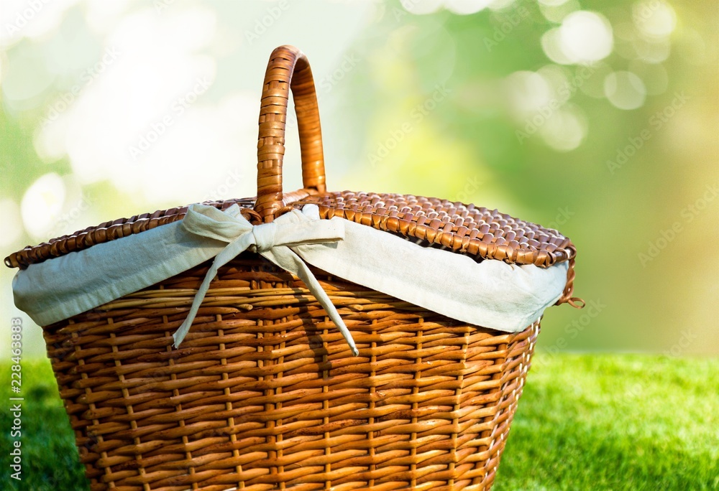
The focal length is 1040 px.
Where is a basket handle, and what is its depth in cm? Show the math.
Location: (273, 129)
Edge pixels: (270, 221), (293, 46)
Apparent size = sqrt((293 - 270)^2 + (221 - 46)^2) = 177 px
True size ≈ 12.4 cm
Depth = focal length * true size / apparent size = 1040 * 12.4 / 177 = 72.9 cm
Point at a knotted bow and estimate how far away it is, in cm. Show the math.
Location: (266, 246)
Edge pixels: (182, 227), (342, 239)
Apparent size = sqrt((342 - 182)^2 + (239 - 227)^2) = 160 px
True size ≈ 10.9 cm
Depth = focal length * true size / apparent size = 1040 * 10.9 / 160 = 70.8 cm
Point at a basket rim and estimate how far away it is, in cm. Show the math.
Location: (367, 211)
Edge pixels: (13, 254), (569, 241)
Apparent size = sqrt((569 - 13)^2 + (254 - 241)^2) = 556 px
True size ≈ 40.3 cm
Depth = focal length * true size / apparent size = 1040 * 40.3 / 556 = 75.4 cm
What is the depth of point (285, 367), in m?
0.728
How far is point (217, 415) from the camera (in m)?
0.737
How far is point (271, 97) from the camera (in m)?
0.720
